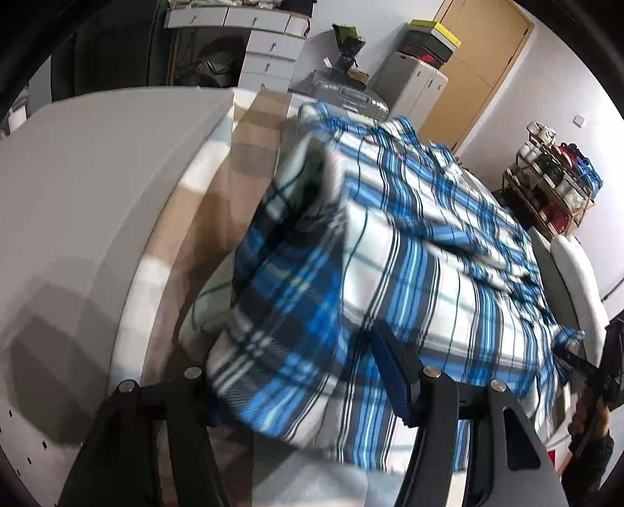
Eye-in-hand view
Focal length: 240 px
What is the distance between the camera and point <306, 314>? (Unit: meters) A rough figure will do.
0.09

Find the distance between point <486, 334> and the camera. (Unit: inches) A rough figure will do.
5

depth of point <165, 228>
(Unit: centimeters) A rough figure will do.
12

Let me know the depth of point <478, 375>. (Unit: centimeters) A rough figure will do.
11

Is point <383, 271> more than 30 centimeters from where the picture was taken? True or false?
False.

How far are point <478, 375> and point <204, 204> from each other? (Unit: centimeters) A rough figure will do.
21

